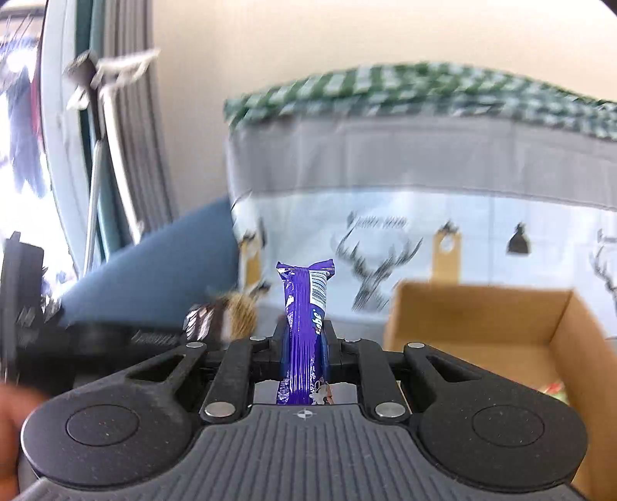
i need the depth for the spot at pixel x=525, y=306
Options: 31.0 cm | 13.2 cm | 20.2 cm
31.0 cm
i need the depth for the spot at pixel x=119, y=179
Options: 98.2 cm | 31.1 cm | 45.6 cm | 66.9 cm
66.9 cm
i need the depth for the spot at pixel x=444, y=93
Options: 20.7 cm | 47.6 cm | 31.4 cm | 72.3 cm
47.6 cm
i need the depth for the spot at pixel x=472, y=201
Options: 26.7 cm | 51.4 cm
51.4 cm
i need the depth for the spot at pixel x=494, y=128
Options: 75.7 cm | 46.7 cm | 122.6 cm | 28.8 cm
46.7 cm
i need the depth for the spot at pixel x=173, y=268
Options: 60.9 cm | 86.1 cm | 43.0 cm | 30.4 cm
43.0 cm
